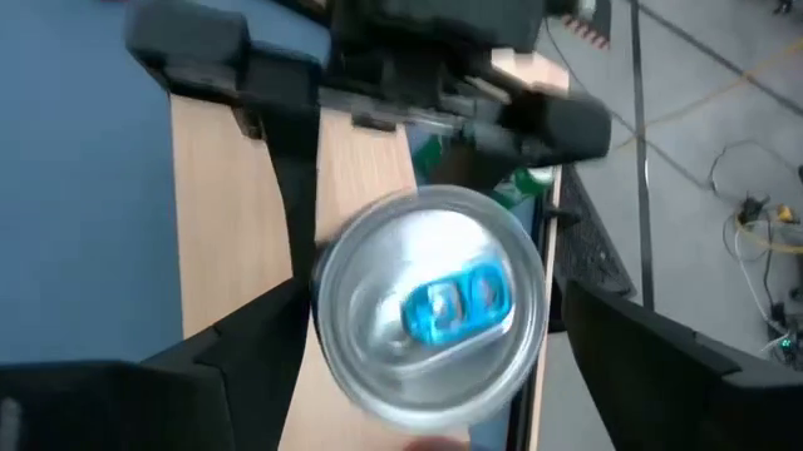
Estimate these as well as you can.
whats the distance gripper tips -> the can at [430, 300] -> 0.6 inches.
